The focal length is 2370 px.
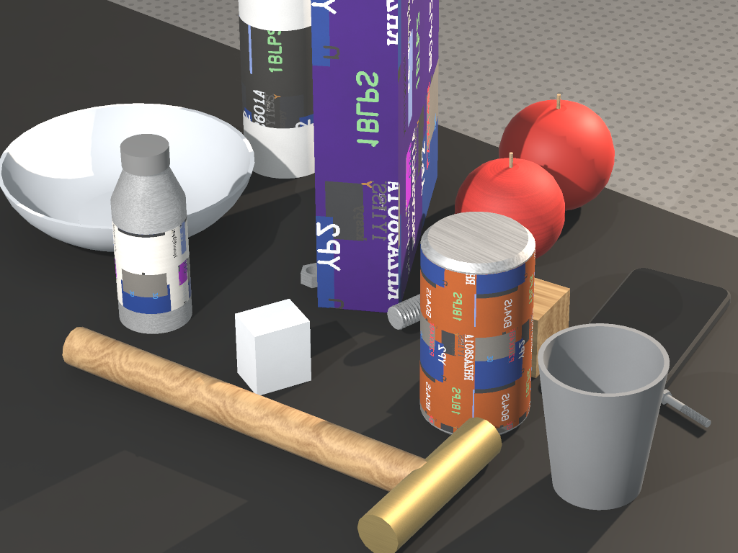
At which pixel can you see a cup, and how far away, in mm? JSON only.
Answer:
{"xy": [600, 424], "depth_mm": 1299}

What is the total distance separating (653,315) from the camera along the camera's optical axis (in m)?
1.50

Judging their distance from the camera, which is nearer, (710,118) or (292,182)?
(292,182)

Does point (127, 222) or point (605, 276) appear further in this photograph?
point (605, 276)

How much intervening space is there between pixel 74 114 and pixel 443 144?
26.5 cm

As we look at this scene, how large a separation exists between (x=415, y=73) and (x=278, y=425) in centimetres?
26.4

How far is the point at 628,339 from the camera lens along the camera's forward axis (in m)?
1.34

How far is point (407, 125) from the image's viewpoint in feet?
4.88

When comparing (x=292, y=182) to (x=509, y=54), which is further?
(x=509, y=54)

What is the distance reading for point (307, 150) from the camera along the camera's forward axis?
166.0cm

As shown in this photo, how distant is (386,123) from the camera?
56.82 inches

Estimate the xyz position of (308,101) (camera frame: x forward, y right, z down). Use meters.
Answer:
(1.640, -0.042, -0.121)

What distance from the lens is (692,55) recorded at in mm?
3287

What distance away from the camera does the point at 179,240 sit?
4.836ft

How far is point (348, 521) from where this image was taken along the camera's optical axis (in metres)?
1.33

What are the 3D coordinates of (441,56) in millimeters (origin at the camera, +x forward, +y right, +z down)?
(3289, 101, -306)

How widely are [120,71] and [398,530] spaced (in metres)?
0.63

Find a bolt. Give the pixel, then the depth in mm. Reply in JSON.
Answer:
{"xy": [685, 409], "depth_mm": 1414}

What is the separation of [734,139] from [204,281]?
164.6 centimetres
